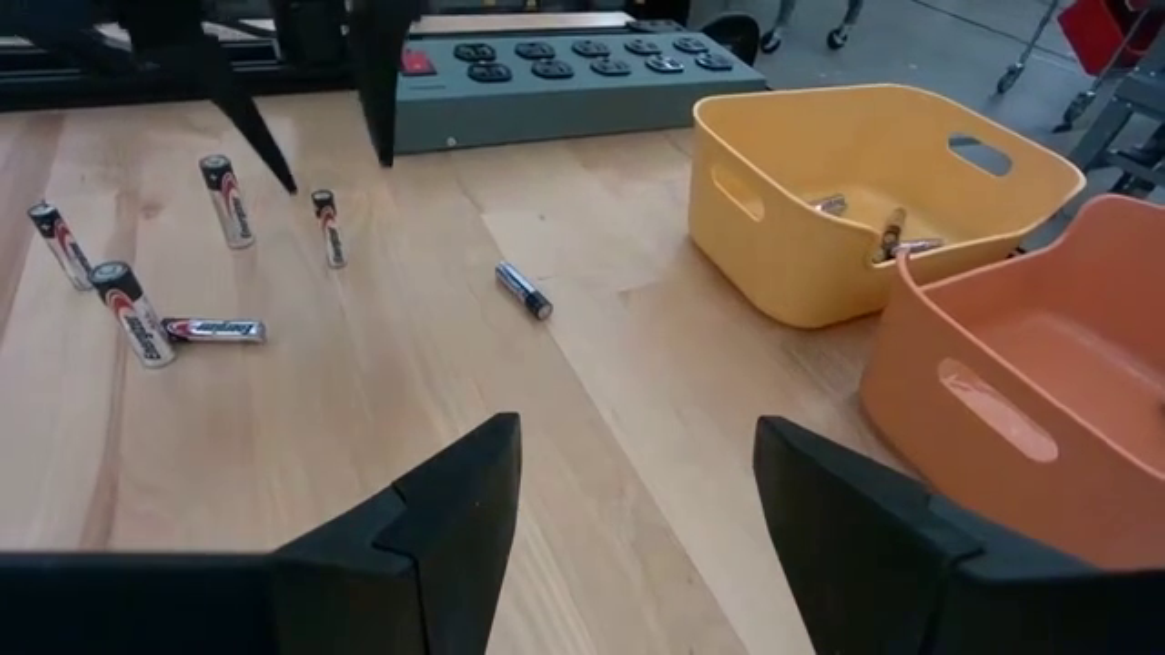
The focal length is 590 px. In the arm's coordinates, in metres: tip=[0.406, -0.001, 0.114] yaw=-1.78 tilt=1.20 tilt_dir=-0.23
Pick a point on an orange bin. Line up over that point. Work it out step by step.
Orange bin: pixel (1013, 381)
Where the gripper would land: below the picture
Gap right in the picture ≈ 0.135 m
Gap up in the picture ≈ 0.067 m
Picture right, in the arm's axes = (cos(yaw), sin(yaw)) = (cos(-1.78), sin(-1.78)) = (-0.208, -0.978)
Picture up, in the arm's axes = (-sin(yaw), cos(yaw)) = (0.978, -0.208)
Move = gap right × picture right + gap up × picture up = 0.135 × (-0.208, -0.978) + 0.067 × (0.978, -0.208) = (0.037, -0.146) m
New position = tip + move = (0.406, -0.001) + (0.037, -0.146) = (0.443, -0.147) m
Distance to move = √(0.037² + (-0.146)²) = 0.151 m
Lined up to begin with (within 0.02 m)? 0.151 ≥ 0.02, so no
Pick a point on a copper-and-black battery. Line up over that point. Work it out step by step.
Copper-and-black battery: pixel (46, 217)
Where the gripper would land: below the picture
Gap right in the picture ≈ -0.244 m
Gap up in the picture ≈ 0.154 m
Picture right, in the arm's axes = (cos(yaw), sin(yaw)) = (cos(-1.78), sin(-1.78)) = (-0.208, -0.978)
Picture up, in the arm's axes = (-sin(yaw), cos(yaw)) = (0.978, -0.208)
Move = gap right × picture right + gap up × picture up = -0.244 × (-0.208, -0.978) + 0.154 × (0.978, -0.208) = (0.201, 0.207) m
New position = tip + move = (0.406, -0.001) + (0.201, 0.207) = (0.607, 0.206) m
Distance to move = √(0.201² + 0.207²) = 0.289 m
Lined up to begin with (within 0.02 m)? 0.289 ≥ 0.02, so no
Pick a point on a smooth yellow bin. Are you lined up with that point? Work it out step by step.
Smooth yellow bin: pixel (794, 146)
Where the gripper would land: below the picture
Gap right in the picture ≈ 0.133 m
Gap up in the picture ≈ 0.307 m
Picture right, in the arm's axes = (cos(yaw), sin(yaw)) = (cos(-1.78), sin(-1.78)) = (-0.208, -0.978)
Picture up, in the arm's axes = (-sin(yaw), cos(yaw)) = (0.978, -0.208)
Move = gap right × picture right + gap up × picture up = 0.133 × (-0.208, -0.978) + 0.307 × (0.978, -0.208) = (0.273, -0.194) m
New position = tip + move = (0.406, -0.001) + (0.273, -0.194) = (0.679, -0.195) m
Distance to move = √(0.273² + (-0.194)²) = 0.335 m
Lined up (within 0.02 m)? 0.335 ≥ 0.02, so no
